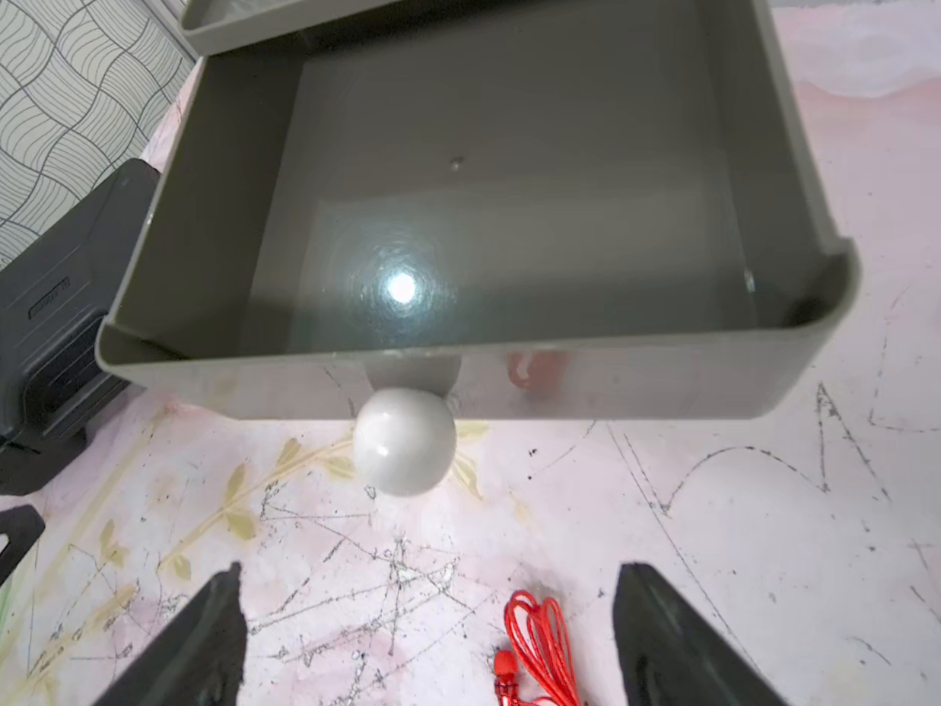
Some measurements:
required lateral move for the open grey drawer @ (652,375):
right
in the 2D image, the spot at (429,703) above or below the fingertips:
below
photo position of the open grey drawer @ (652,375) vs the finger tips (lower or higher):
higher
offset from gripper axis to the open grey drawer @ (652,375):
5 centimetres to the right, 2 centimetres up
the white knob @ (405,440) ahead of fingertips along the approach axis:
4 centimetres
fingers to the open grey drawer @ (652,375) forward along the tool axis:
3 centimetres
